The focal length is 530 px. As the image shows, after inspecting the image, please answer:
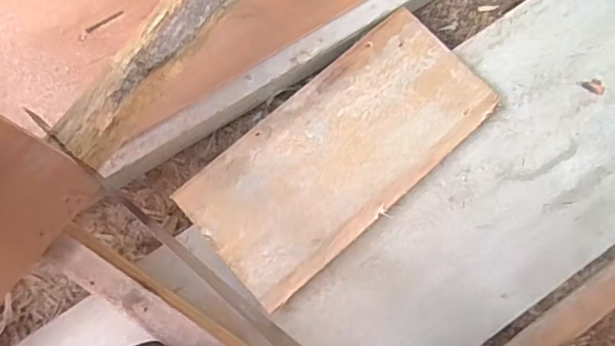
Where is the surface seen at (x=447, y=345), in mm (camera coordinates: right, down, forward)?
(158, 195, 608)

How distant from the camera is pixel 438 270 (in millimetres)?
618

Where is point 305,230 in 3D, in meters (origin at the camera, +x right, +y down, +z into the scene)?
(-0.002, 0.066, 0.614)

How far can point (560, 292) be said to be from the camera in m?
0.630

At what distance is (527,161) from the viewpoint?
24.97 inches

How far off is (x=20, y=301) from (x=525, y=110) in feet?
2.207

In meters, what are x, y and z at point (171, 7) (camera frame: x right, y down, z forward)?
(-0.139, -0.170, 0.531)

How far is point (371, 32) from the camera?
654 millimetres

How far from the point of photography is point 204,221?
615mm

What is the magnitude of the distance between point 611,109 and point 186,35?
19.73 inches

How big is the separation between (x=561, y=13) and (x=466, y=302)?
37.6 centimetres

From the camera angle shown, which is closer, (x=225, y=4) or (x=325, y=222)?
(x=225, y=4)

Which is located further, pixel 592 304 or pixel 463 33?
pixel 463 33

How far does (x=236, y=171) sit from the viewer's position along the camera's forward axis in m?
0.630

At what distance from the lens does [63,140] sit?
20.47 inches

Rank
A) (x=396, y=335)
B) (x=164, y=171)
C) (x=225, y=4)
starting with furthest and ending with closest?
(x=164, y=171)
(x=396, y=335)
(x=225, y=4)

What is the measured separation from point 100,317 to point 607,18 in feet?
2.327

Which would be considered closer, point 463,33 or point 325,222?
point 325,222

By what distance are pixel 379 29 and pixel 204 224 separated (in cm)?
32.1

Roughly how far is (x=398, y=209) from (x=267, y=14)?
0.293 meters

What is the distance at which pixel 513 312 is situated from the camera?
2.006 ft

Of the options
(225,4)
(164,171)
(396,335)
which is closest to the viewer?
(225,4)

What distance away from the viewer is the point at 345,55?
25.68 inches
